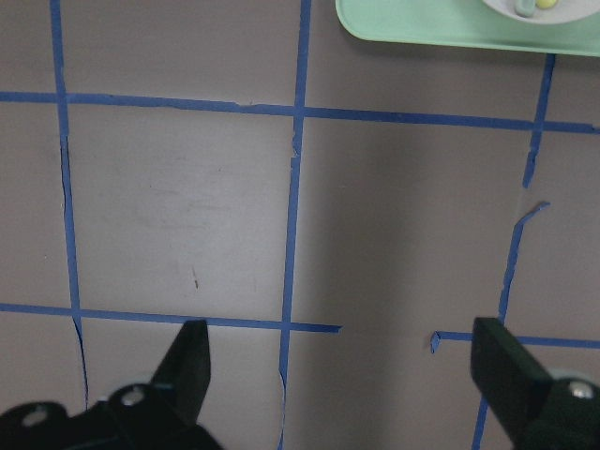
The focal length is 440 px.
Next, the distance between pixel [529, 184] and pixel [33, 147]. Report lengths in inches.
approx. 19.9in
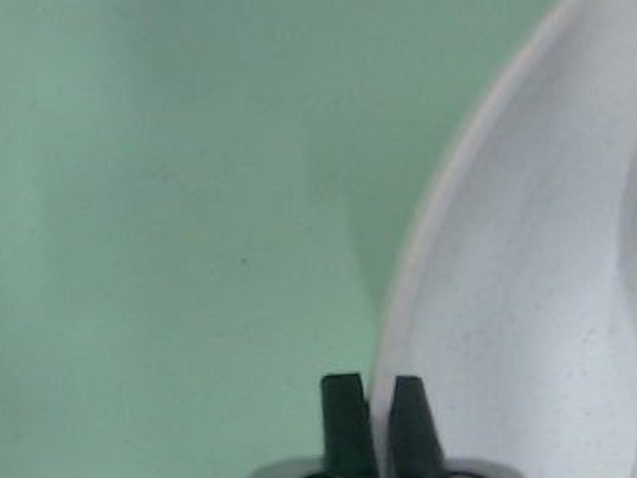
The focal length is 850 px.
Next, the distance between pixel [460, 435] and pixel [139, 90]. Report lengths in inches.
approx. 4.1in
